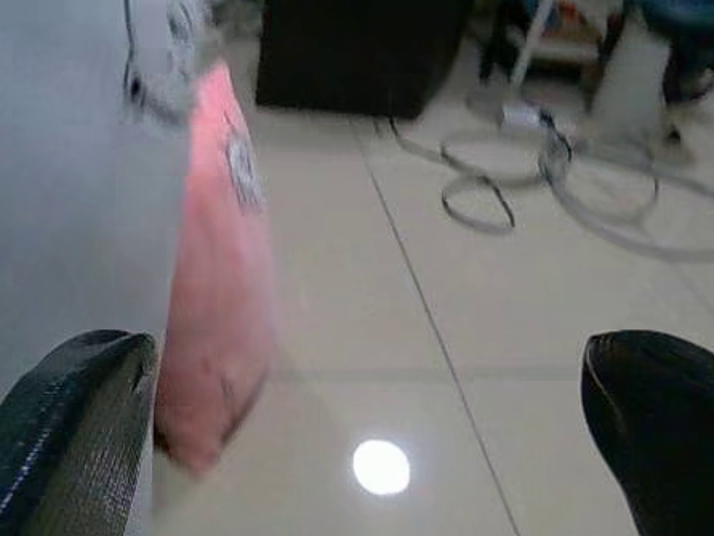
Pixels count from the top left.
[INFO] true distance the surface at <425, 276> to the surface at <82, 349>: 99.3 centimeters
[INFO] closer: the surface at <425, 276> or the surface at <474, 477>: the surface at <474, 477>
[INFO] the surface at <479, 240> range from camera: 117.8 centimeters
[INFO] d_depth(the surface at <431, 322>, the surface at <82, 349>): 89.9 centimeters
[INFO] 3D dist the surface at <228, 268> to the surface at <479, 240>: 66.3 centimeters
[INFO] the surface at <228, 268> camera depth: 60.9 centimeters
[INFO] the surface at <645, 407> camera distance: 8.8 centimeters
